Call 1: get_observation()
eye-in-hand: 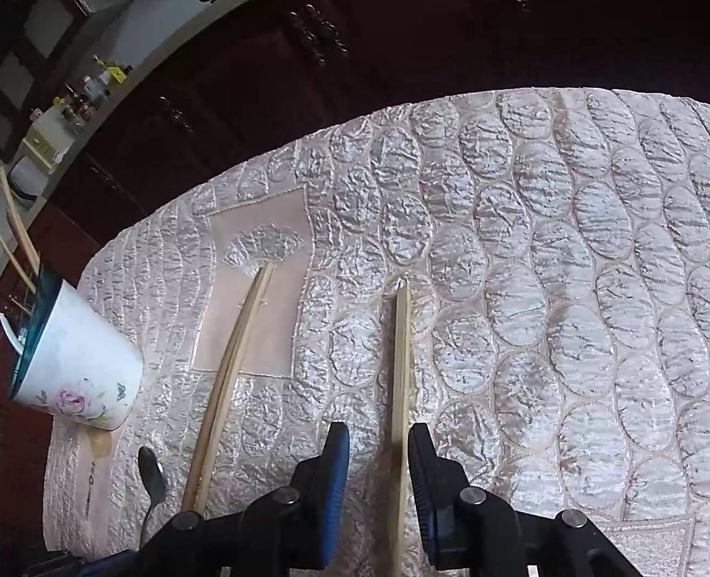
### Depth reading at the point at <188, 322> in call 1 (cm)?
24.9 centimeters or so.

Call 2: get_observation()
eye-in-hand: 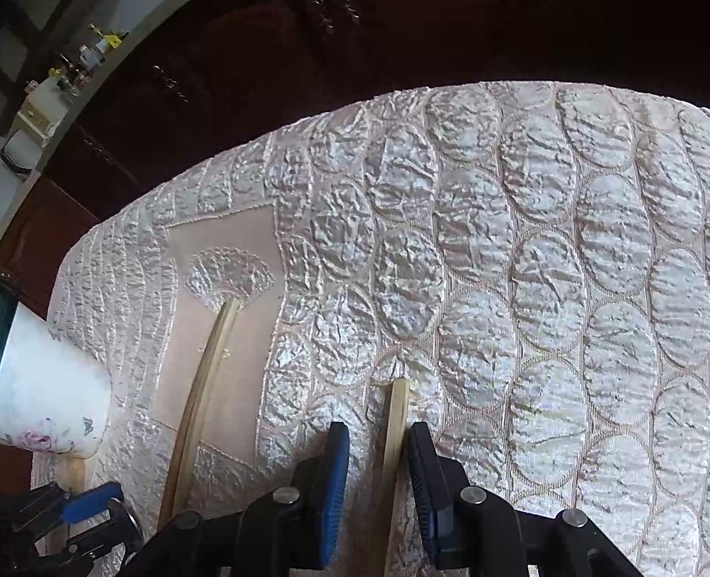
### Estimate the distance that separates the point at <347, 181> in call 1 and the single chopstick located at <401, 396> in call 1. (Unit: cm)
Roughly 13.5 centimeters.

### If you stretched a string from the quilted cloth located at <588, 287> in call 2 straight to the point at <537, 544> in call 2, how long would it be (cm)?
Close to 8.7 centimeters.

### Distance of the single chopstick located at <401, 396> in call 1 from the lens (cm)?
Somewhere near 14.5 centimeters.

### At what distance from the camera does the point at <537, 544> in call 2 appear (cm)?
About 5.3 centimeters.

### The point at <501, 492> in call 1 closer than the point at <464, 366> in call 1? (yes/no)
yes

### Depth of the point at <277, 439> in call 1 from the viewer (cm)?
Somewhere near 16.0 centimeters.

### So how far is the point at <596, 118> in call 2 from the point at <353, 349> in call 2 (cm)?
The distance is about 14.1 centimeters.

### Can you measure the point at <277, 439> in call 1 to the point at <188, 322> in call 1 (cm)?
Roughly 14.0 centimeters.

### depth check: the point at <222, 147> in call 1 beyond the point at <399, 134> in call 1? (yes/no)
yes

